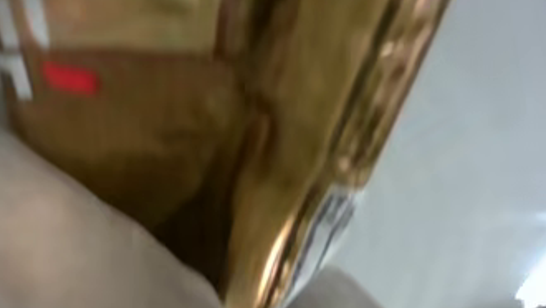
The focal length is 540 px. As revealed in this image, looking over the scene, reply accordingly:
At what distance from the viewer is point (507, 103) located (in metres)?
0.128

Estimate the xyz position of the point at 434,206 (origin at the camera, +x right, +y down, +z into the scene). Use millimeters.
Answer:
(37, 12, 131)

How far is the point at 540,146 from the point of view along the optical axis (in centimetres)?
13.1

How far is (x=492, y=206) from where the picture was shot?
0.435 feet

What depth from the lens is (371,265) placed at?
0.132 m

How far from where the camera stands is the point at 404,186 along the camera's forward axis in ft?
0.424

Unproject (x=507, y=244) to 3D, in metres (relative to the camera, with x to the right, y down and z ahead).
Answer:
(0.054, 0.022, 0.135)

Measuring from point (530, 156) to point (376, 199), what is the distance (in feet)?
0.115

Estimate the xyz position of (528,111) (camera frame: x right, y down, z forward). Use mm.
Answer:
(55, -9, 129)

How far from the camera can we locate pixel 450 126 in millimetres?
128

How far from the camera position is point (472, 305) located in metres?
0.137

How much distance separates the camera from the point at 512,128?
0.129 metres

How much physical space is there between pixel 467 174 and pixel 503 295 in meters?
0.033

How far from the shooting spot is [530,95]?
12.8cm
